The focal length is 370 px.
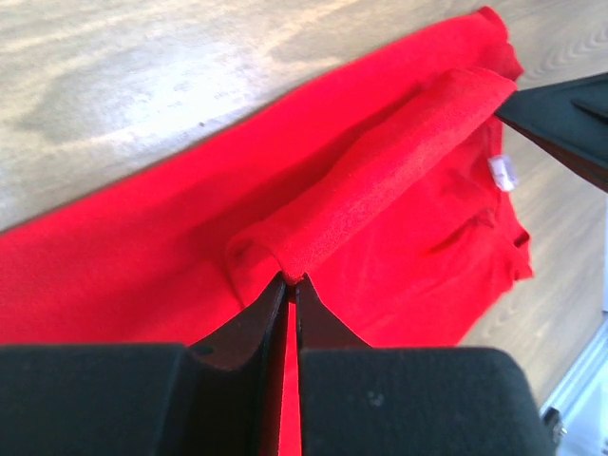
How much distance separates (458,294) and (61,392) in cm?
30.2

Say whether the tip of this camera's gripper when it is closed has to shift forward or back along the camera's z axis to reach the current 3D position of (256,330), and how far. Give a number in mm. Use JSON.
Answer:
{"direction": "back", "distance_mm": 62}

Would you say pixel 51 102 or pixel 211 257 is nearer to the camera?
pixel 51 102

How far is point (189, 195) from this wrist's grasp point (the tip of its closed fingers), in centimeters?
6.0

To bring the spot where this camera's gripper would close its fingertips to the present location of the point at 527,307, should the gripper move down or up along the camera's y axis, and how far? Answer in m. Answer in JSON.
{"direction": "down", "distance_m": 0.061}

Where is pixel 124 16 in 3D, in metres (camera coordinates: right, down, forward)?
(-0.069, -0.082, 0.140)

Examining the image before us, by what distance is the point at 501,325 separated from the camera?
36.6 centimetres

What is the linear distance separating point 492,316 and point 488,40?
0.240 m

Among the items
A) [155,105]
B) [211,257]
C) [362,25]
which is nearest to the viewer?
[155,105]

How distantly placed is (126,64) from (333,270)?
145 mm

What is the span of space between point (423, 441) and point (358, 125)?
7.87 inches

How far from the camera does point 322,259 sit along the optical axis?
0.481 ft

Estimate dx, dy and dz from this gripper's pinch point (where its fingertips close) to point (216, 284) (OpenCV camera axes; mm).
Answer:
(-37, 6, 29)

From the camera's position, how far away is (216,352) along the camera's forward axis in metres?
0.072

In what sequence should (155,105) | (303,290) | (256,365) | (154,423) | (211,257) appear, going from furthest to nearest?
(211,257), (155,105), (303,290), (256,365), (154,423)

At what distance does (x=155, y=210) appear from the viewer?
0.517 ft

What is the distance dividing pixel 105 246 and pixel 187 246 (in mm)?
33

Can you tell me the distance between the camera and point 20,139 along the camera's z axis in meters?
0.129

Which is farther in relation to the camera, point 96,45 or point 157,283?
point 157,283

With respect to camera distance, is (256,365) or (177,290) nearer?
(256,365)

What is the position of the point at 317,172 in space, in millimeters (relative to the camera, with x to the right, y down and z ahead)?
(6, -32, 201)

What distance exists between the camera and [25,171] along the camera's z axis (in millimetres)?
131

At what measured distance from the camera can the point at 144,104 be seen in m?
0.149

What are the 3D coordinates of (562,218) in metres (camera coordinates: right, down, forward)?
(0.284, -0.015, 0.408)

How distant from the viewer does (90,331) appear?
149 millimetres

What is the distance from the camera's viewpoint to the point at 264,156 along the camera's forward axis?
0.183m

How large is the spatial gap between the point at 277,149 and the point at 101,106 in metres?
0.079
